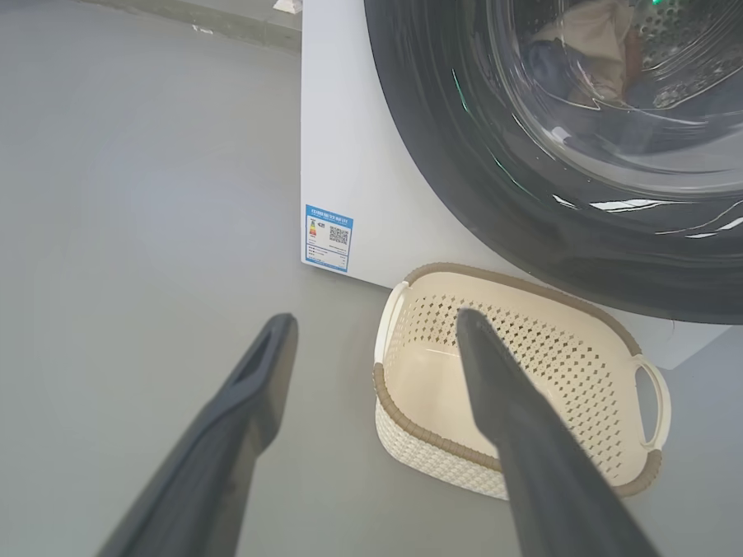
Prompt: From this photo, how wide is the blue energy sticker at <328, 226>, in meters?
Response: about 0.063m

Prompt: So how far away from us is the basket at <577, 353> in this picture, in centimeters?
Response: about 49.7cm

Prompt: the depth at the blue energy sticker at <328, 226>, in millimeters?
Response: about 531mm

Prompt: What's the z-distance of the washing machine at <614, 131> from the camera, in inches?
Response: about 15.7in

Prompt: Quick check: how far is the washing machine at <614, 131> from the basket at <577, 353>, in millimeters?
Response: about 266mm

